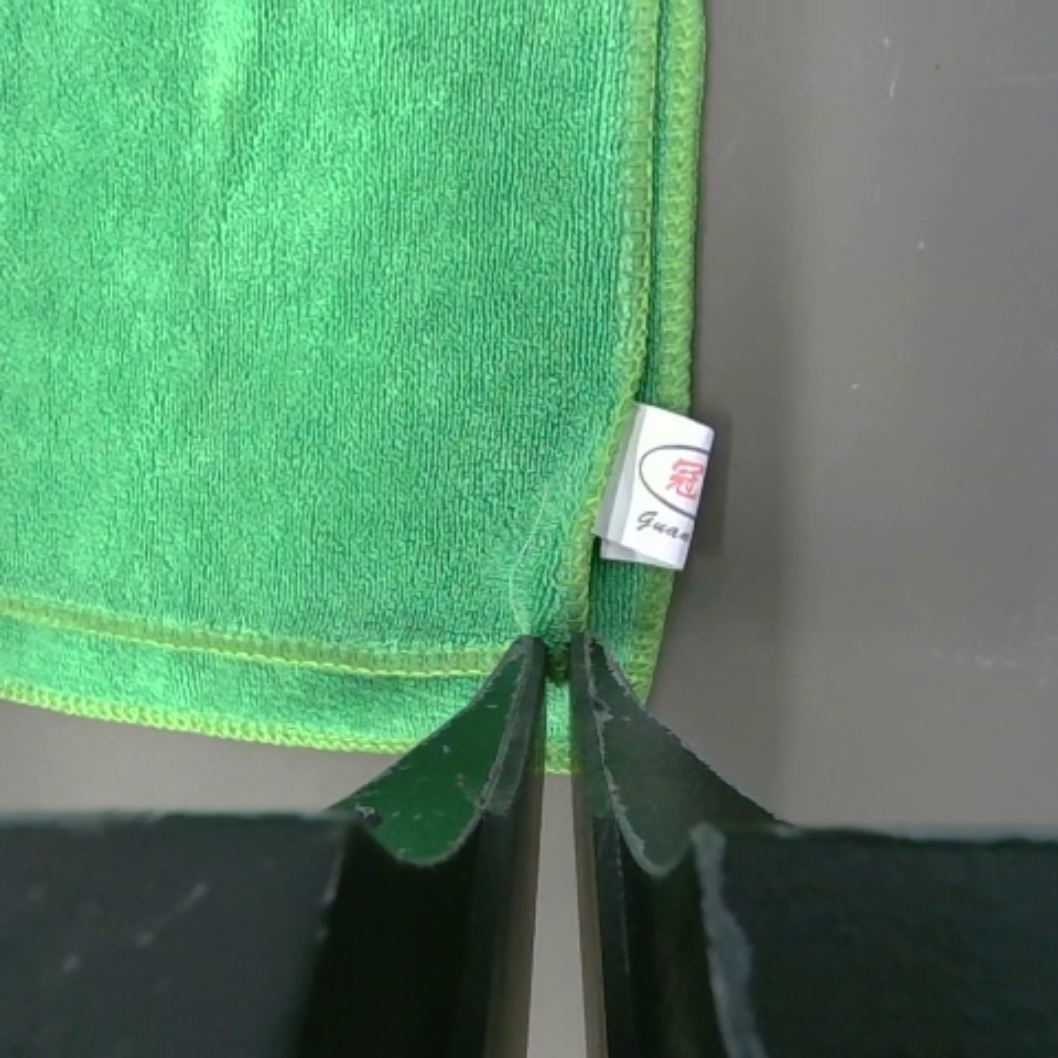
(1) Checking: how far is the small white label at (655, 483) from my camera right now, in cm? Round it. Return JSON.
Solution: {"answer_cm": 15}
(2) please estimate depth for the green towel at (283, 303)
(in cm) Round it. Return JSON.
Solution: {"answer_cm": 17}
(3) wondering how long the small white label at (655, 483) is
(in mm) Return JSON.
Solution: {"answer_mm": 26}
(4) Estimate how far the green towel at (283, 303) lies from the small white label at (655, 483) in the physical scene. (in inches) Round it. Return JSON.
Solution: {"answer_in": 3}
